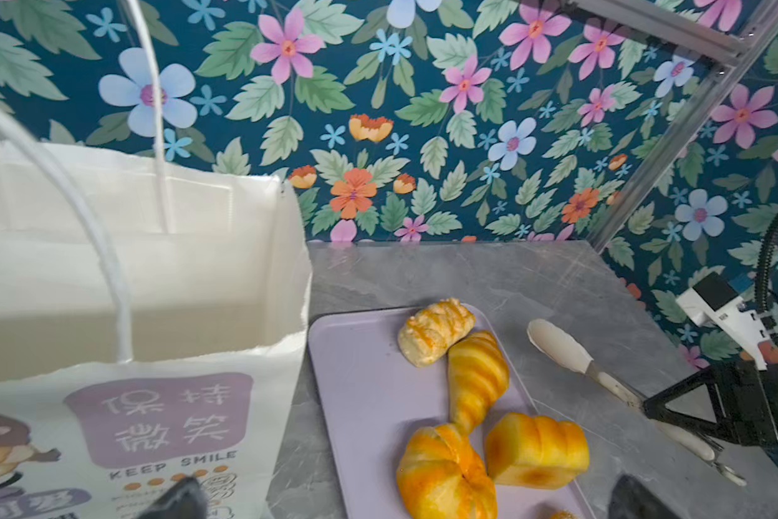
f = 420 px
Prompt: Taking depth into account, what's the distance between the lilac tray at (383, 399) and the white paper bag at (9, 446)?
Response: 34.6 centimetres

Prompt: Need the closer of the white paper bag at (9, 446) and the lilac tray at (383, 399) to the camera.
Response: The nearer one is the white paper bag.

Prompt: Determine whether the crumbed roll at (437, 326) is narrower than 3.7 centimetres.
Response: nope

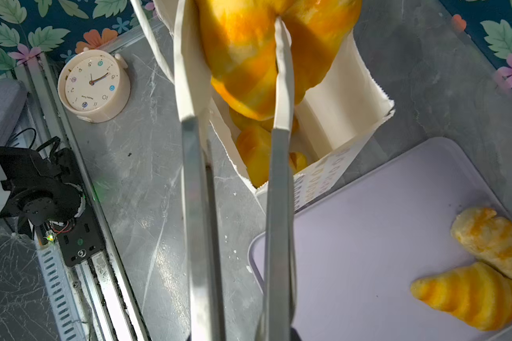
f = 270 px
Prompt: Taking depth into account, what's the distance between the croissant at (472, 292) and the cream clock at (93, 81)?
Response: 68.7 centimetres

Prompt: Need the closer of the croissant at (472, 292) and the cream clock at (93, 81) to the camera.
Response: The nearer one is the croissant.

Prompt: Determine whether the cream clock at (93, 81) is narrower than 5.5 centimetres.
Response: nope

